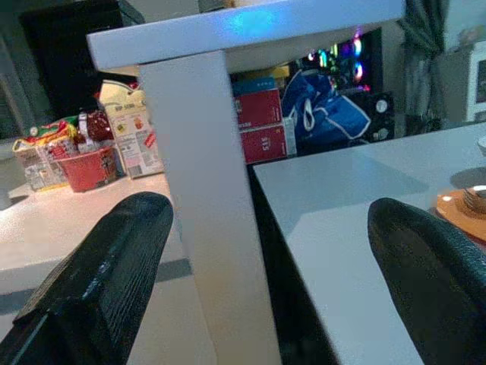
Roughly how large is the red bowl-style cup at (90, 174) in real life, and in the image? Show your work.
Actual size: about 7.8 cm
Edge pixels: (85, 153), (94, 188)
Apparent size = sqrt((94 - 85)^2 + (188 - 153)^2) = 36 px
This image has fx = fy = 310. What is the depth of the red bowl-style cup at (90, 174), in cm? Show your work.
Depth = focal length * actual size / apparent size = 310 * 7.8 / 36 = 67.2 cm
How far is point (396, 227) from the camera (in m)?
0.086
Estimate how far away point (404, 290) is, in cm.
8.2
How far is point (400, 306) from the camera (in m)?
0.085
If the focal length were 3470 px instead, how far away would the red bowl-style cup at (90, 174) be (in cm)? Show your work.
Depth = focal length * actual size / apparent size = 3470 * 7.8 / 36 = 751.8 cm
